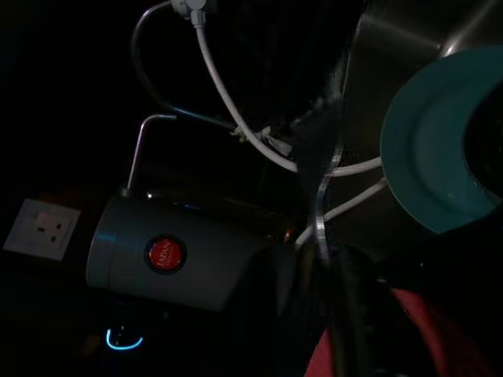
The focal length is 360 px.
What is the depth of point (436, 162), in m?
0.356
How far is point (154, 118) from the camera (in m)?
0.451
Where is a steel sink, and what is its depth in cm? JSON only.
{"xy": [411, 55], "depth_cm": 54.0}
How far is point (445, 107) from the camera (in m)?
0.348
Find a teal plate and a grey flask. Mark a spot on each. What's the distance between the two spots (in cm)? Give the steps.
Teal plate: at (425, 153), depth ≈ 36.3 cm
Grey flask: at (175, 260), depth ≈ 43.5 cm
Gap in the image plane ≈ 29.6 cm
Depth gap = 43.5 − 36.3 = 7.2 cm
Straight-line distance = √(gap in the image plane² + depth gap²) = √(29.6² + 7.2²) = 30.5 cm
